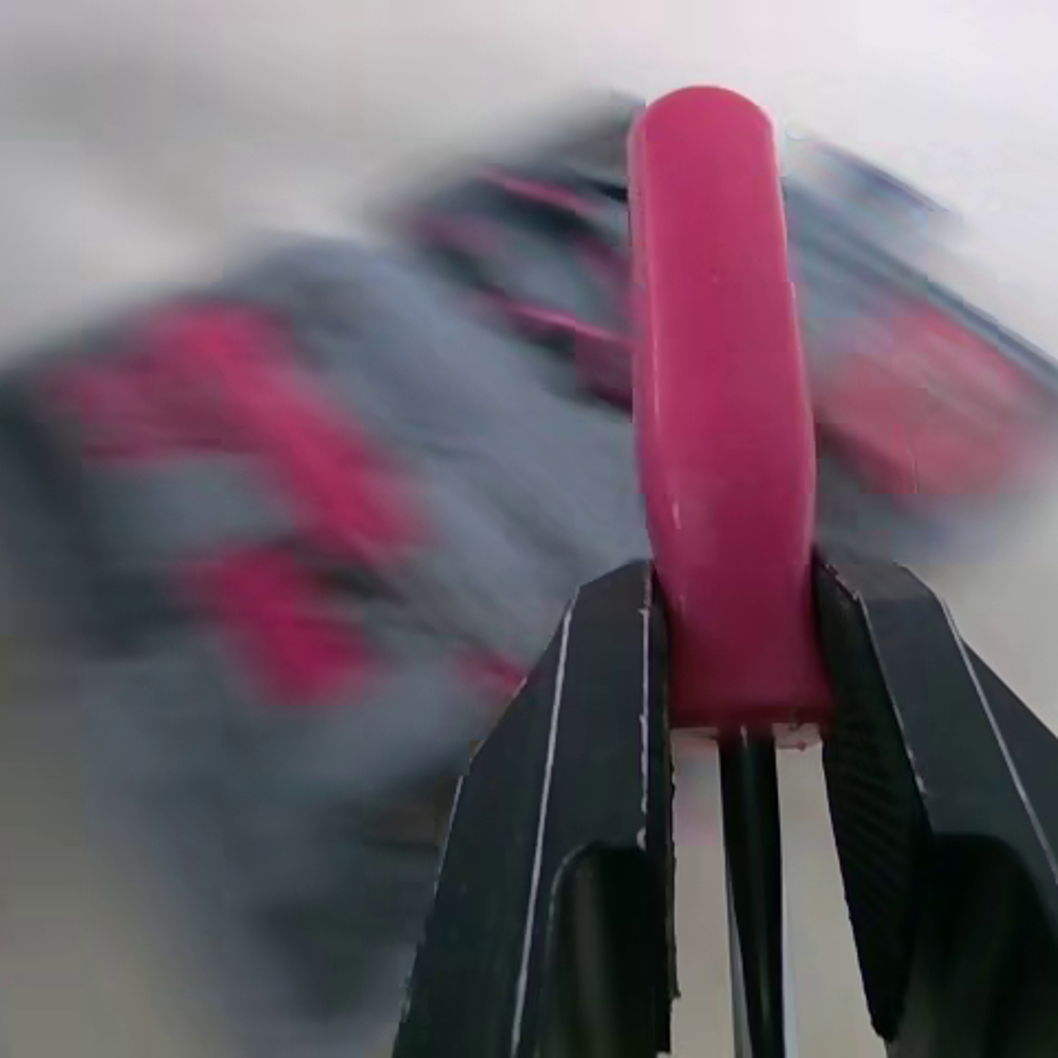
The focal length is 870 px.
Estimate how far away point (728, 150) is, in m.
0.108
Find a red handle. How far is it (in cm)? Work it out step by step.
Pixel: (726, 457)
Endpoints: (636, 415), (807, 400)
Apparent size = √((807 − 636)² + (415 − 400)²) = 172 px
True size ≈ 1.9 cm
Depth = focal length × true size / apparent size = 870 × 1.9 / 172 = 9.6 cm
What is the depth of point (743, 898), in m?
0.082
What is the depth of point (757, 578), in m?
0.087
